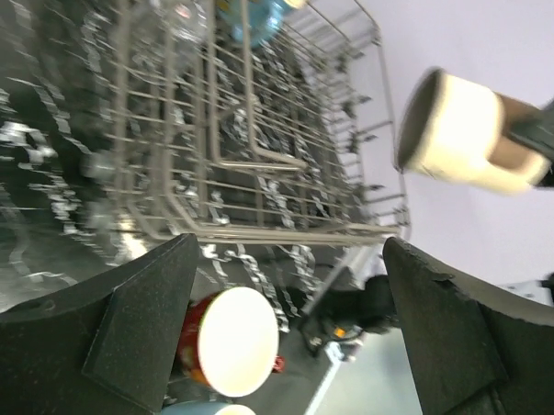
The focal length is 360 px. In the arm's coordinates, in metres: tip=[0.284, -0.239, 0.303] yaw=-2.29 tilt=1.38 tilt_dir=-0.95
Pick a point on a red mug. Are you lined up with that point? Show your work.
Red mug: pixel (230, 336)
Spot straight below the gripper: (43, 299)
Offset right in the picture: about 0.156 m
Offset up in the picture: about -0.026 m
Picture right, in the arm's axes = (cos(yaw), sin(yaw)) = (cos(-2.29), sin(-2.29)) = (-0.659, -0.752)
Picture up, in the arm's axes = (-sin(yaw), cos(yaw)) = (0.752, -0.659)
Move = offset right * picture right + offset up * picture up = 0.156 * (-0.659, -0.752) + (-0.026) * (0.752, -0.659) = (-0.122, -0.100) m
Goal = tip + move = (0.284, -0.239) + (-0.122, -0.100) = (0.162, -0.339) m
Length of the move = sqrt((-0.122)^2 + (-0.100)^2) = 0.158 m
Lined up (within 0.02 m)? 0.158 >= 0.02, so no
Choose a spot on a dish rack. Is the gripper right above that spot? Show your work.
Dish rack: pixel (237, 146)
Spot straight below the gripper: (43, 299)
Offset right in the picture: about 0.205 m
Offset up in the picture: about 0.259 m
Picture right, in the arm's axes = (cos(yaw), sin(yaw)) = (cos(-2.29), sin(-2.29)) = (-0.659, -0.752)
Picture up, in the arm's axes = (-sin(yaw), cos(yaw)) = (0.752, -0.659)
Move = offset right * picture right + offset up * picture up = 0.205 * (-0.659, -0.752) + 0.259 * (0.752, -0.659) = (0.060, -0.325) m
Goal = tip + move = (0.284, -0.239) + (0.060, -0.325) = (0.344, -0.564) m
Length of the move = sqrt(0.060^2 + (-0.325)^2) = 0.330 m
Lined up (within 0.02 m)? 0.330 >= 0.02, so no
